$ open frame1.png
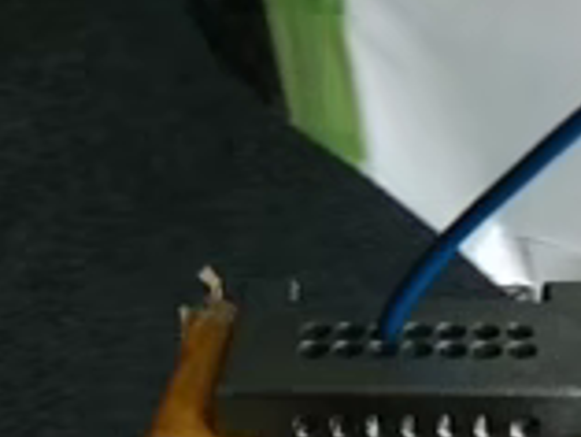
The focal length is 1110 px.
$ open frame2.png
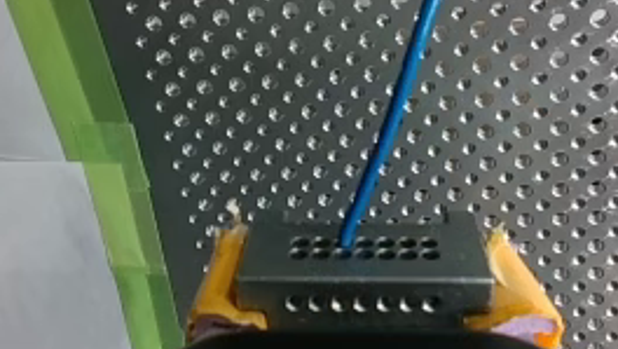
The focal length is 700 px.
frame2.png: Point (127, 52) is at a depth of 416 mm.
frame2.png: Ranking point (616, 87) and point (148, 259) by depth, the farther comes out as point (148, 259).
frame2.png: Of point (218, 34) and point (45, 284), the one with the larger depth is point (45, 284).
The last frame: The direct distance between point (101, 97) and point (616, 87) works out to 297 mm.
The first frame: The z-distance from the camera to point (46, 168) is 531 mm.
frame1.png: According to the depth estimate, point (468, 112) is 610 mm from the camera.
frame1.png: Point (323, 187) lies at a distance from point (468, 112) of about 99 mm.
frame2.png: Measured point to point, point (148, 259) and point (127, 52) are 148 mm apart.
